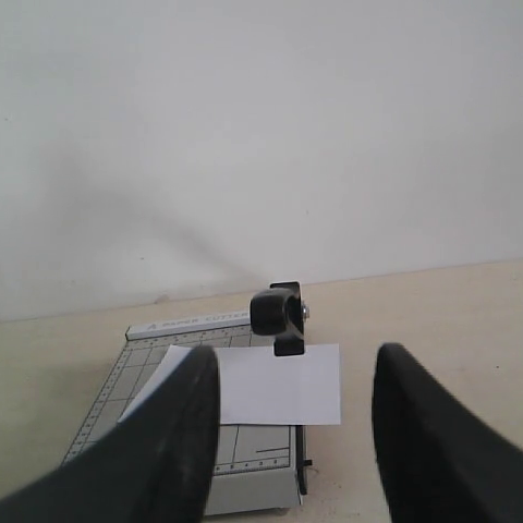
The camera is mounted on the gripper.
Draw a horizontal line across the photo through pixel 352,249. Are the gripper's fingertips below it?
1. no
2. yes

2

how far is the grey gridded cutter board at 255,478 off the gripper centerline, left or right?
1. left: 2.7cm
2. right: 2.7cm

1

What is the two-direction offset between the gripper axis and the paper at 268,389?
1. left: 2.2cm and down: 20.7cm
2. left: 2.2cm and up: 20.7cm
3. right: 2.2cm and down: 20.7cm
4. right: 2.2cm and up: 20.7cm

1

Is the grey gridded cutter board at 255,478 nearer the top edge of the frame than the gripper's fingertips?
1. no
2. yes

1

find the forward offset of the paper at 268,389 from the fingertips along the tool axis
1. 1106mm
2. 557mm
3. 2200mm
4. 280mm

4

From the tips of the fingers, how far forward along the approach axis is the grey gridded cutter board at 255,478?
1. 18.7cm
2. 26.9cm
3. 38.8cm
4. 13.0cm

1

